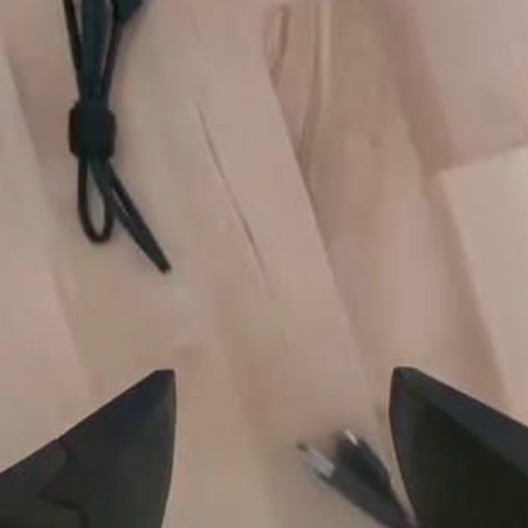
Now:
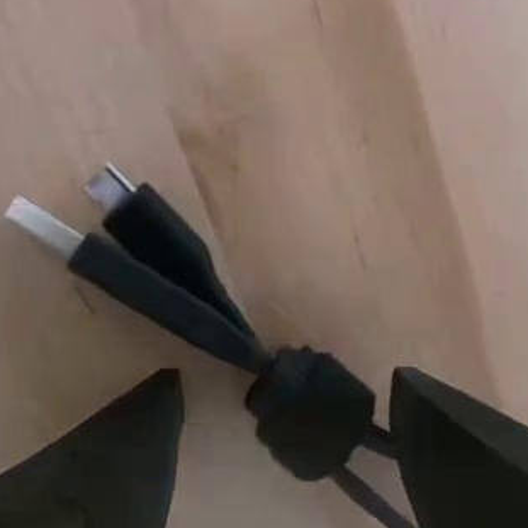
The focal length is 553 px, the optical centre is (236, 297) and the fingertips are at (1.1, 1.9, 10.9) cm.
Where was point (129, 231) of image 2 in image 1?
[354, 463]
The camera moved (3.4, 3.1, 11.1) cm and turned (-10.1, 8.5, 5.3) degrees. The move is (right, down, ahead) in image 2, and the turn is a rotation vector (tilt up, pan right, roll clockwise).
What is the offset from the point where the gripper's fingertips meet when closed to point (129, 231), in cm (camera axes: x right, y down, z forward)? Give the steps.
Same point in image 1: (354, 463)
Lens distortion: small
With the camera's turn undone = (354, 463) rotated by (10.1, -8.5, -5.3) degrees = (277, 352)
Parallax in x = 277 - 129 = 148 px
Pixels from centre = 277 - 236 = 41 px
Depth = (focal length × move right - pixels from centre × move ahead) / parallax = (553 × 3.4 - 41 × 11.1) / 148 = (1880.2 - 455.1) / 148 = 1425.1 / 148 = 9.6 cm
Right of the camera = (x - centre x) × depth / focal length = (129 - 236) × 9.6 / 553 = -1.9 cm
Down from the camera = (y - centre y) × depth / focal length = (231 - 297) × 9.6 / 553 = -1.1 cm
Offset = (right, down, depth) - fingertips = (-1.9, -1.1, 9.6) - (1.1, 1.9, 10.9) = (-3.0, -3.0, -1.3) cm
Would the fingertips close on that exact spot? no
